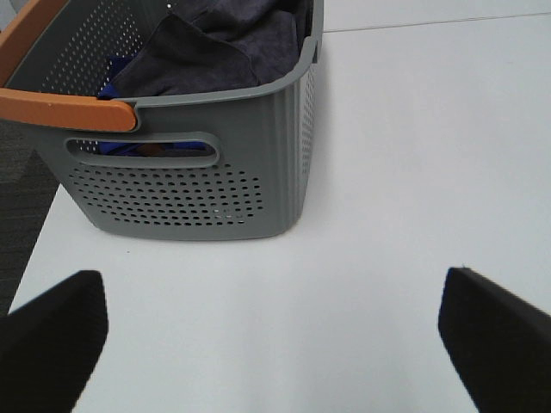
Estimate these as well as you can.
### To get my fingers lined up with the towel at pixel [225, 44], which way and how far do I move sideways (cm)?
Roughly 4.8 centimetres left for the towel at pixel [225, 44].

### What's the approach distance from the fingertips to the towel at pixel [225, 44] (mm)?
390 millimetres.

